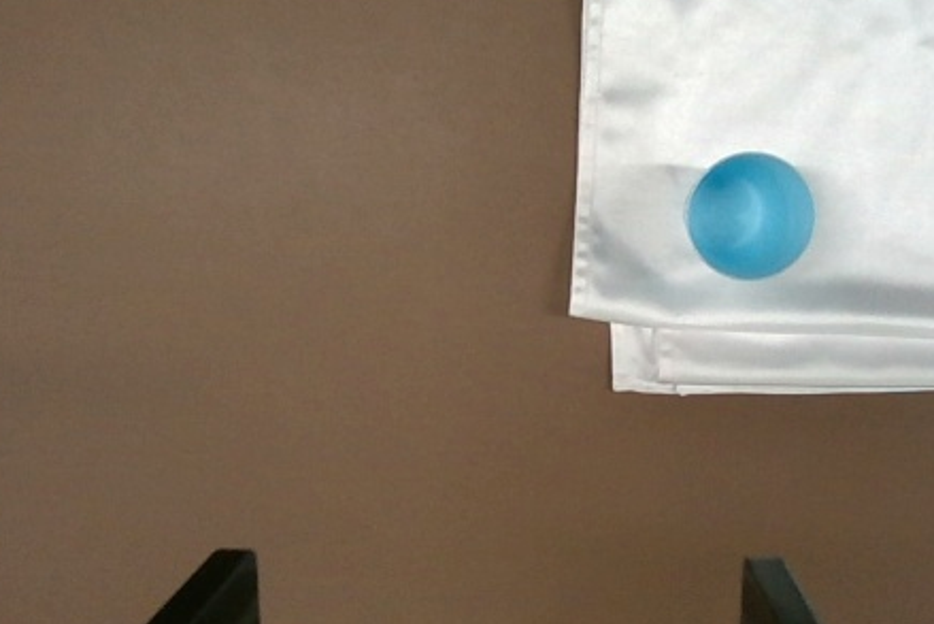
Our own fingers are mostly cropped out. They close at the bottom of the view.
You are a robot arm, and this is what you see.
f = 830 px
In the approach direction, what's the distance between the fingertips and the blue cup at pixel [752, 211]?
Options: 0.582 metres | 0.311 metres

0.311 metres

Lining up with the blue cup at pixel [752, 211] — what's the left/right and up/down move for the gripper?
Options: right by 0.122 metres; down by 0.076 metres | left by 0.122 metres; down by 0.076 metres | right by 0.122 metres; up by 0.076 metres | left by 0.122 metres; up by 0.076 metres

right by 0.122 metres; up by 0.076 metres

